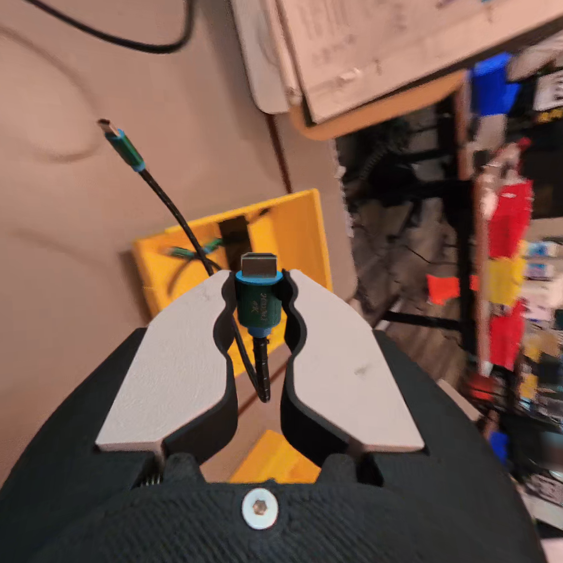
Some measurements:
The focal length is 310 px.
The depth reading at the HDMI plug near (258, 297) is 127 millimetres.
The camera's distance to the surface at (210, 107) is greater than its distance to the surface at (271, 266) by 347 millimetres.
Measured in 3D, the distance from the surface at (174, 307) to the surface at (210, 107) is 469 millimetres.
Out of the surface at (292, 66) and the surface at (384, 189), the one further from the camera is the surface at (384, 189).
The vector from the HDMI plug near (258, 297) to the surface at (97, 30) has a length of 430 millimetres.
